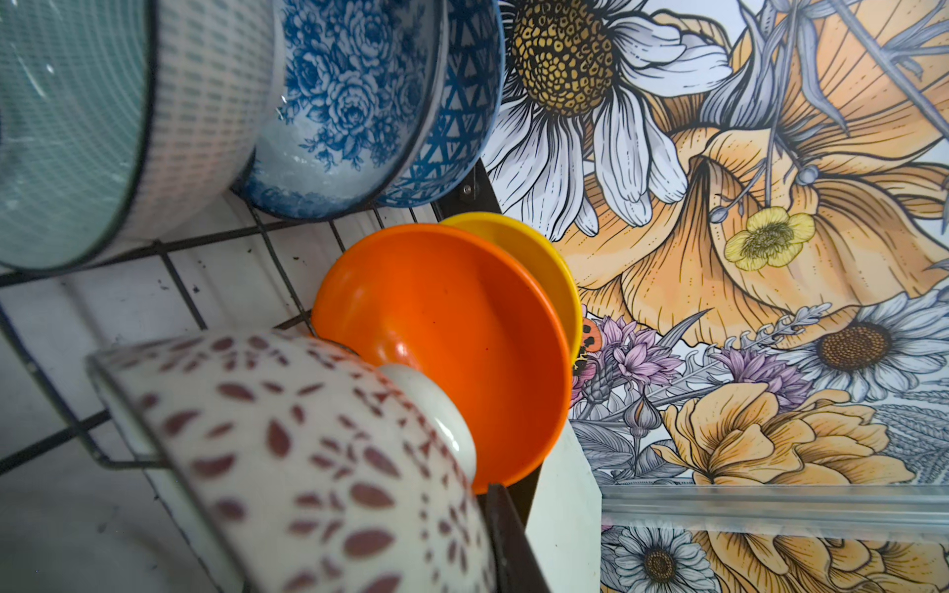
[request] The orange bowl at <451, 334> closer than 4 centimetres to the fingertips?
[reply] no
